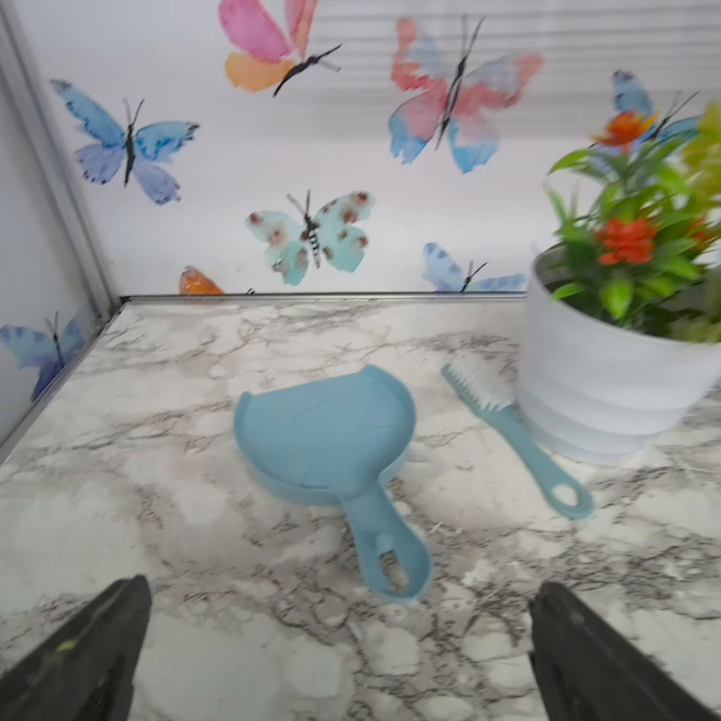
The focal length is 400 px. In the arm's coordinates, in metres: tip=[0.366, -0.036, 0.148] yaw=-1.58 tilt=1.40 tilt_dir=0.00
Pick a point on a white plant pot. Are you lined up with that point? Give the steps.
White plant pot: at (607, 386)
Spot straight below the gripper: below the picture
Offset right in the picture ≈ 0.158 m
Offset up in the picture ≈ 0.135 m
Picture right, in the arm's axes = (cos(yaw), sin(yaw)) = (cos(-1.58), sin(-1.58)) = (-0.009, -1.000)
Picture up, in the arm's axes = (-sin(yaw), cos(yaw)) = (1.000, -0.009)
Move = offset right × picture right + offset up × picture up = 0.158 × (-0.009, -1.000) + 0.135 × (1.000, -0.009) = (0.134, -0.159) m
New position = tip + move = (0.366, -0.036) + (0.134, -0.159) = (0.500, -0.195) m
Distance to move = √(0.134² + (-0.159)²) = 0.208 m
Lined up (within 0.02 m)? 0.208 ≥ 0.02, so no
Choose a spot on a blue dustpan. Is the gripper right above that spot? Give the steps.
Blue dustpan: at (322, 430)
Spot straight below the gripper: below the picture
Offset right in the picture ≈ -0.011 m
Offset up in the picture ≈ 0.176 m
Picture right, in the arm's axes = (cos(yaw), sin(yaw)) = (cos(-1.58), sin(-1.58)) = (-0.009, -1.000)
Picture up, in the arm's axes = (-sin(yaw), cos(yaw)) = (1.000, -0.009)
Move = offset right × picture right + offset up × picture up = -0.011 × (-0.009, -1.000) + 0.176 × (1.000, -0.009) = (0.176, 0.009) m
New position = tip + move = (0.366, -0.036) + (0.176, 0.009) = (0.542, -0.027) m
Distance to move = √(0.176² + 0.009²) = 0.176 m
Lined up (within 0.02 m)? 0.176 ≥ 0.02, so no
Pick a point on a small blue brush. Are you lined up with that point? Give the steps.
Small blue brush: at (512, 430)
Spot straight below the gripper: below the picture
Offset right in the picture ≈ 0.137 m
Offset up in the picture ≈ 0.179 m
Picture right, in the arm's axes = (cos(yaw), sin(yaw)) = (cos(-1.58), sin(-1.58)) = (-0.009, -1.000)
Picture up, in the arm's axes = (-sin(yaw), cos(yaw)) = (1.000, -0.009)
Move = offset right × picture right + offset up × picture up = 0.137 × (-0.009, -1.000) + 0.179 × (1.000, -0.009) = (0.178, -0.139) m
New position = tip + move = (0.366, -0.036) + (0.178, -0.139) = (0.544, -0.175) m
Distance to move = √(0.178² + (-0.139)²) = 0.226 m
Lined up (within 0.02 m)? 0.226 ≥ 0.02, so no
